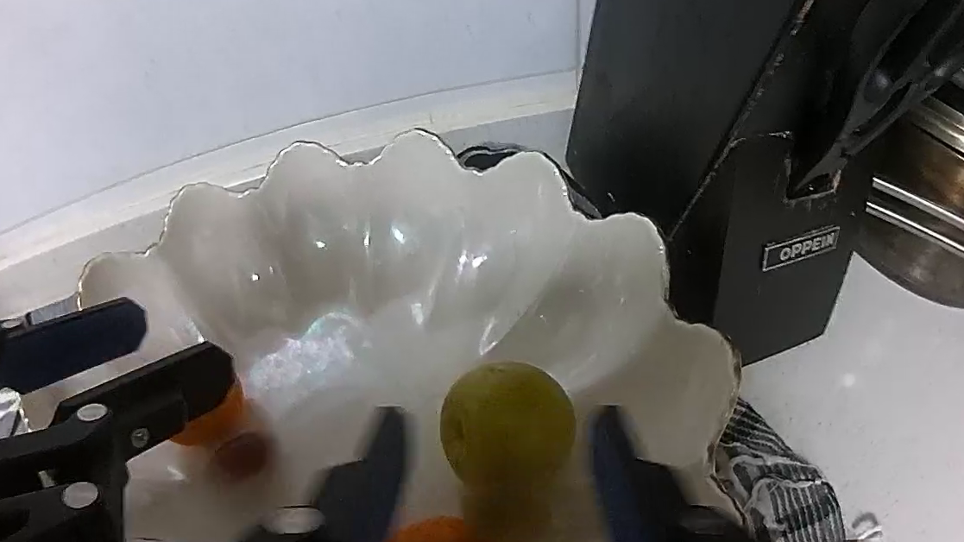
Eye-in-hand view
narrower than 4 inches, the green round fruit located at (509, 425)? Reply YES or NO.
YES
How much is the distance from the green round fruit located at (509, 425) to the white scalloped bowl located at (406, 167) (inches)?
Approximately 5.5 inches.
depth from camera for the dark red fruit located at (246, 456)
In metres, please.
It's about 0.206 metres away.
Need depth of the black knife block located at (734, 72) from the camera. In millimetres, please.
The depth is 135 millimetres.
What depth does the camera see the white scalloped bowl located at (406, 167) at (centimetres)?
The camera is 25.2 centimetres from the white scalloped bowl located at (406, 167).
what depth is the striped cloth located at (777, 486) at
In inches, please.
Around 7.3 inches.
